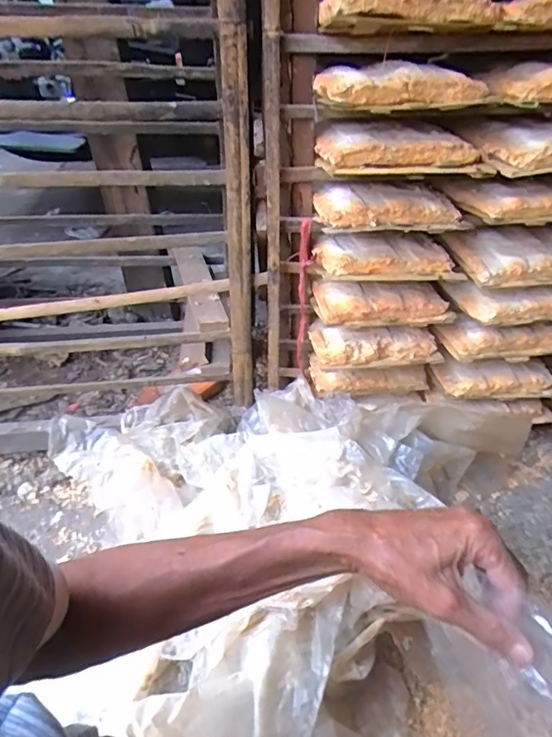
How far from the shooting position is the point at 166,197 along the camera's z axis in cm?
153.2

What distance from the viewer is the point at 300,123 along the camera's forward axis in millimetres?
727

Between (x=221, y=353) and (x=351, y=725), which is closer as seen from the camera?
(x=351, y=725)

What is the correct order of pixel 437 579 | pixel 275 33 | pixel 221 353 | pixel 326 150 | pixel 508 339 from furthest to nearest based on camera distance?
pixel 221 353 → pixel 508 339 → pixel 326 150 → pixel 275 33 → pixel 437 579

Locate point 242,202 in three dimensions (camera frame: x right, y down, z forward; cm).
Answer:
(-5.1, -25.2, 77.8)

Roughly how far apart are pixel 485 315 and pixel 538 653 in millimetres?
609

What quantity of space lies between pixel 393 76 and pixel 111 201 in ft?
2.38

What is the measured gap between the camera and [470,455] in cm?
89.6

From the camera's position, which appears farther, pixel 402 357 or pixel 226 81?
pixel 402 357

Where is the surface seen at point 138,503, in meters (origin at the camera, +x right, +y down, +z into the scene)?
(-0.229, 0.225, 0.853)

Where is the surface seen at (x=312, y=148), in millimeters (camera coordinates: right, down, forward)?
(54, -329, 766)

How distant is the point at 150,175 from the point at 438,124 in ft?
1.42

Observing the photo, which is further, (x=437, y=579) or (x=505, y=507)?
(x=505, y=507)

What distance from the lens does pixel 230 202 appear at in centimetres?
77.8

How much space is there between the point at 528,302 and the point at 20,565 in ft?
2.65

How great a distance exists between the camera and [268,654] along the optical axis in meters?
0.64

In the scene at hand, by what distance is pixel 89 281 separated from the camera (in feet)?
4.69

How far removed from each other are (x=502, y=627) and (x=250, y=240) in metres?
0.64

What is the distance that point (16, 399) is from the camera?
1.14 meters

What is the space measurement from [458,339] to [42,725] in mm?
780

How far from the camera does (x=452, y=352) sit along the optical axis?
2.941ft

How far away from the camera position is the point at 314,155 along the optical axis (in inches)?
30.51

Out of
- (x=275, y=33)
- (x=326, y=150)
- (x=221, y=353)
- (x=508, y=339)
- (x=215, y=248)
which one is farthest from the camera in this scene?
(x=215, y=248)
